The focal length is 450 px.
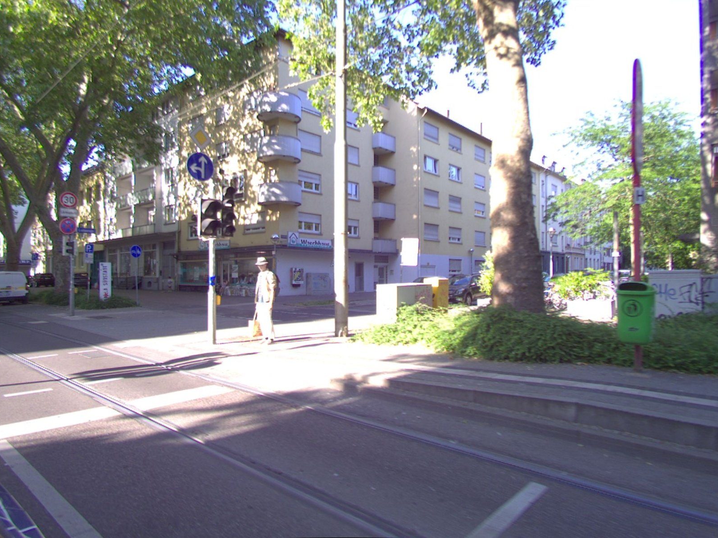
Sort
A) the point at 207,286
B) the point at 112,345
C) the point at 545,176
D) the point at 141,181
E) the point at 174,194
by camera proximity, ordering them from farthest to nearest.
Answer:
the point at 545,176 → the point at 141,181 → the point at 174,194 → the point at 207,286 → the point at 112,345

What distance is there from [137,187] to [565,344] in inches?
1701

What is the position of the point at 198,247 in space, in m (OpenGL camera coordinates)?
(-12.51, 1.64, -34.45)

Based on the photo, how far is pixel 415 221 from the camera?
116 feet

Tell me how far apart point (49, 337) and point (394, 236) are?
28243 mm

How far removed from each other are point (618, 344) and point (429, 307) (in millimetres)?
4275

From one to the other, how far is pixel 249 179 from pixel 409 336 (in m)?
24.2

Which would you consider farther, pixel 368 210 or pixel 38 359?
pixel 368 210

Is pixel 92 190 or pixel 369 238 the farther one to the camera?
pixel 92 190

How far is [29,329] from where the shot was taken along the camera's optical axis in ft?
42.5

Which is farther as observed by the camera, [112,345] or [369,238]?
[369,238]

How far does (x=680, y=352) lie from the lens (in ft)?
19.2

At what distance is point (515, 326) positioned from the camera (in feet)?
22.2

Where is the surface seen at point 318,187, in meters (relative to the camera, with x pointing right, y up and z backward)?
(-2.85, 5.59, -31.27)

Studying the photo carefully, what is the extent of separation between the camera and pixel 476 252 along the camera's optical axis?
4332 centimetres

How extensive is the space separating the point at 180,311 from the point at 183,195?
1929cm

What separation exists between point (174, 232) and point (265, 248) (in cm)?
1240

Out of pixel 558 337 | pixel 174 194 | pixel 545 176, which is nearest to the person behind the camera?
pixel 558 337

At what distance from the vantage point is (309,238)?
3036cm

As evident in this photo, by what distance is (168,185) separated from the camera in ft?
125

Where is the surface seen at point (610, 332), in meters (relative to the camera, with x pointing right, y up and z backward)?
(3.60, -0.89, -6.54)

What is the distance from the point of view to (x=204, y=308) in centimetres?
2100

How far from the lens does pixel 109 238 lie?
45991 mm
